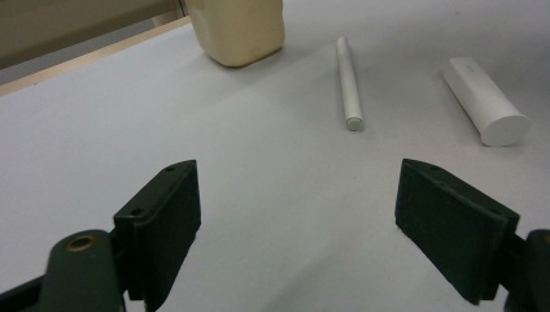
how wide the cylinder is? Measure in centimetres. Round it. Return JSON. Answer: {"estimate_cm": 3}
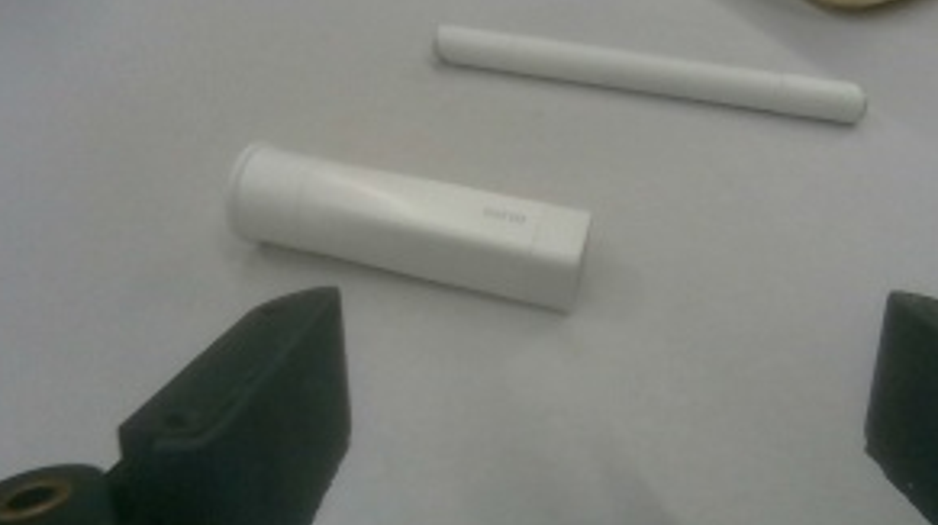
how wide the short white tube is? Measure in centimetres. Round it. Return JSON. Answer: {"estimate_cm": 2}
